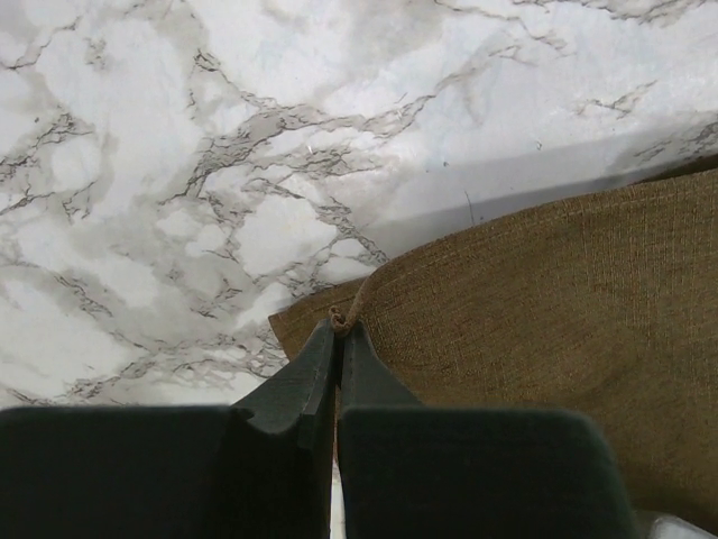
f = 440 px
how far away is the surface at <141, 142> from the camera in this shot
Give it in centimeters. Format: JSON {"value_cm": 24}
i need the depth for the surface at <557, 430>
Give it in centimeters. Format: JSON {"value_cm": 3}
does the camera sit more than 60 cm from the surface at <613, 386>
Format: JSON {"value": false}
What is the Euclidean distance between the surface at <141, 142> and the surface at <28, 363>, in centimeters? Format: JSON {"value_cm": 18}
